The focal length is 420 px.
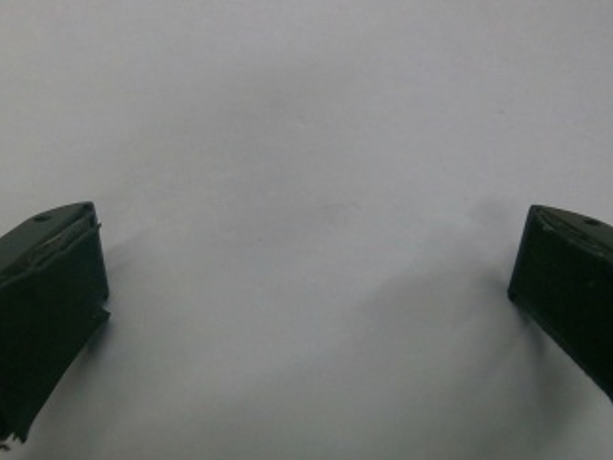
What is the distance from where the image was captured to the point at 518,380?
4.85 inches

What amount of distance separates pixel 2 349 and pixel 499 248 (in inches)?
5.07

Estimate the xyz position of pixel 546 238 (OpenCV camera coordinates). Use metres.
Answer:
(0.049, 0.002, 0.088)

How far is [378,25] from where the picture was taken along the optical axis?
0.490 ft

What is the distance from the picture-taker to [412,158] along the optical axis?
0.138 m

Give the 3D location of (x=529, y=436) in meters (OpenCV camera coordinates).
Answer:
(0.062, 0.058, 0.120)

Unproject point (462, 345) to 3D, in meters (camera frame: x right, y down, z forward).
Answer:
(0.046, 0.034, 0.124)

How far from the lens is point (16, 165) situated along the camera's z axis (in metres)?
0.127

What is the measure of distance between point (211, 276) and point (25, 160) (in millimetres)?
72

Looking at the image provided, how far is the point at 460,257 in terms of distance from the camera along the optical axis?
0.429ft

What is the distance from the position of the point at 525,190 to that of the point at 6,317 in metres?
0.142

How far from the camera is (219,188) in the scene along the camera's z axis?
13.1 cm

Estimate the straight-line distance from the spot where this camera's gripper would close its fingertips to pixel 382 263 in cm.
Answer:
2.7

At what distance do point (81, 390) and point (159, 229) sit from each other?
5.1 cm

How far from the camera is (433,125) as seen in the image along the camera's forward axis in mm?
141

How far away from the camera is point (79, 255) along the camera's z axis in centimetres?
8.2

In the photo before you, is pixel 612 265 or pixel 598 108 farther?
pixel 598 108

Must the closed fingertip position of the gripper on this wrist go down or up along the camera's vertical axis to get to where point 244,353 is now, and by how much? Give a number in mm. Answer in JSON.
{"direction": "down", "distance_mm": 34}

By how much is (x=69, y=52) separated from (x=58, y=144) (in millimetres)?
35

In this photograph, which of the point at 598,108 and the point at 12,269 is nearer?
the point at 12,269

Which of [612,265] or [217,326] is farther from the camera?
[217,326]

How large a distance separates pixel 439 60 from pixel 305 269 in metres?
0.088

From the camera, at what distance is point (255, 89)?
14.0 cm

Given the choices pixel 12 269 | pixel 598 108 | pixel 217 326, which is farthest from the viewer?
pixel 598 108

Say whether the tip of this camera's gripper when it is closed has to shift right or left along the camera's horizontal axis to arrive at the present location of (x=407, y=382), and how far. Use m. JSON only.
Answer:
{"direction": "right", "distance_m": 0.026}

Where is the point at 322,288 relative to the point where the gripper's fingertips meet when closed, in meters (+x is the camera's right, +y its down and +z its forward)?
(0.002, 0.015, 0.013)

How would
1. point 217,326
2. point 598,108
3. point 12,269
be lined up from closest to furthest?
1. point 12,269
2. point 217,326
3. point 598,108
